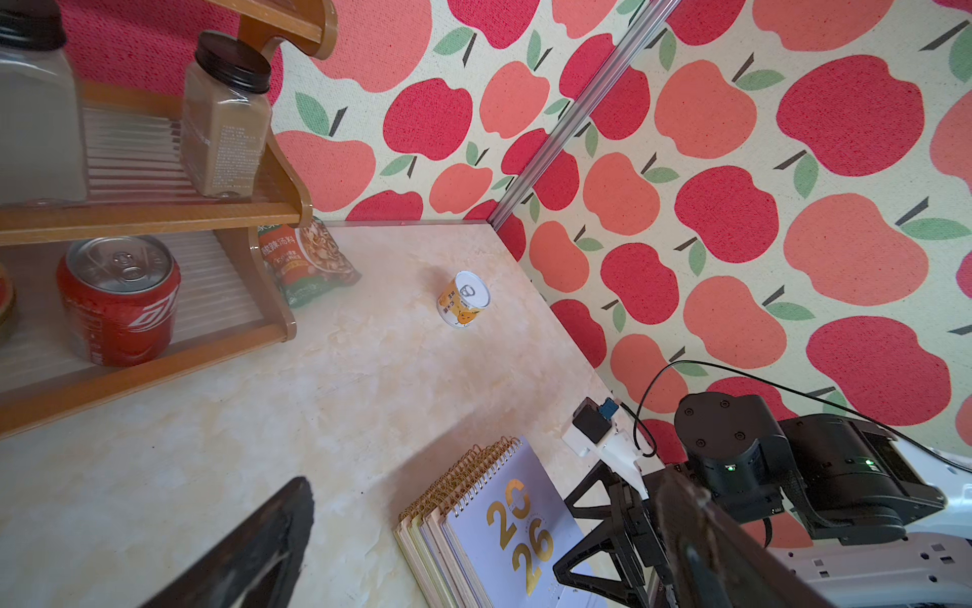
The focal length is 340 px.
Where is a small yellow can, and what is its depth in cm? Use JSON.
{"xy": [463, 298], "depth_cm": 55.9}
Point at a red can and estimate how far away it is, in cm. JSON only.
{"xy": [119, 277], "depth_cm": 24.2}
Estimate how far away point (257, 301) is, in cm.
40.5
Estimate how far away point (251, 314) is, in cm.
39.9
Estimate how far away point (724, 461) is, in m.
0.243
